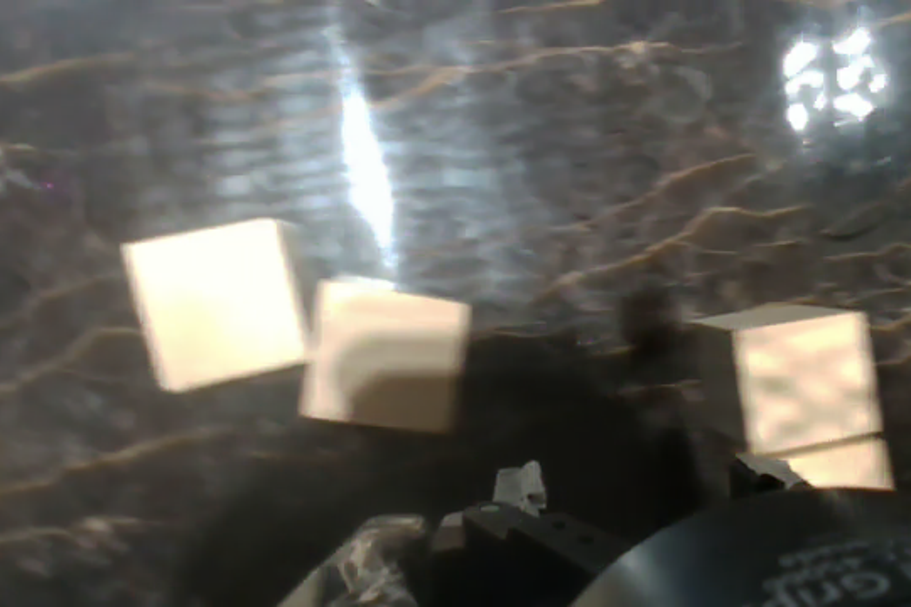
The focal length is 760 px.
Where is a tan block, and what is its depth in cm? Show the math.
Pixel: (787, 365)
Edge pixels: (704, 387), (873, 366)
Size in the image = √((873 - 704)² + (387 - 366)²) = 170 px
Actual size ≈ 6.6 cm
Depth = focal length · actual size / size in the image = 760 · 6.6 / 170 = 29.5 cm
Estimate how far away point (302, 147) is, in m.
0.304
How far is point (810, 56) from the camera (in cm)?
33.7
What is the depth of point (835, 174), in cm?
34.2
